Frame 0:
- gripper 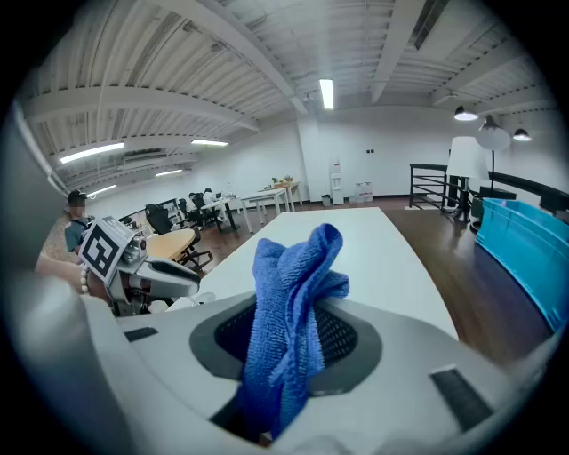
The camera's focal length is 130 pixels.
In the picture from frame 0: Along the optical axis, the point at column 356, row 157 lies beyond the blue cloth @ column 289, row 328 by 3.07 meters.
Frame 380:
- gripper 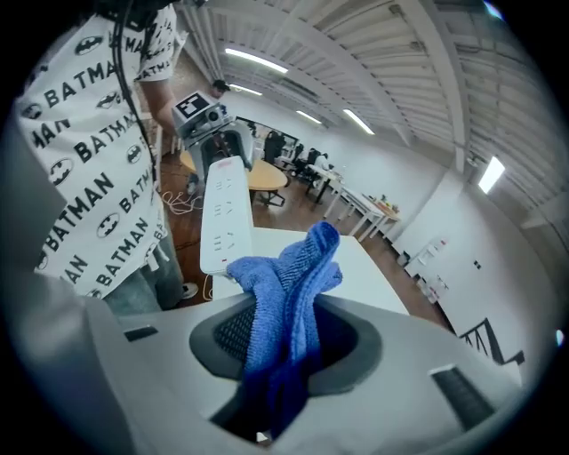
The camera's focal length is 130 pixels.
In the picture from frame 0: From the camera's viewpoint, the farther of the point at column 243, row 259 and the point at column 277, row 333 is the point at column 243, row 259.
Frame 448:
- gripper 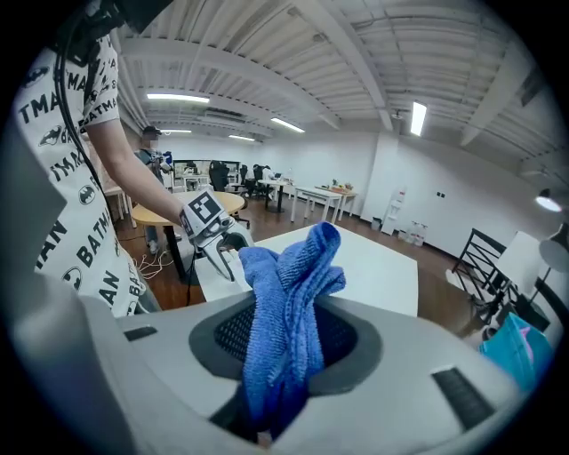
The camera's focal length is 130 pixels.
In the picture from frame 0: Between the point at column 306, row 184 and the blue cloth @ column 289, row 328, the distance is 4.16 meters.
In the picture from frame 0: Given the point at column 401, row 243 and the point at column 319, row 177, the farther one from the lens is the point at column 319, row 177.
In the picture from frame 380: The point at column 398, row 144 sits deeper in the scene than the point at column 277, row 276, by 2.77 meters.
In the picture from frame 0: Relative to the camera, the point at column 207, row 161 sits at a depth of 4.64 meters.
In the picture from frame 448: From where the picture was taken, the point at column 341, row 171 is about 3.77 meters away.
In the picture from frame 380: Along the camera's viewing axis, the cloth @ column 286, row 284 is 0.09 meters out.
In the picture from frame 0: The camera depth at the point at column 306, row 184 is 3.97 meters.
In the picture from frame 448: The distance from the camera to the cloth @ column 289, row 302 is 0.08 meters.
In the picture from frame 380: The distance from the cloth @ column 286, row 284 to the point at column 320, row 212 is 2.98 meters.
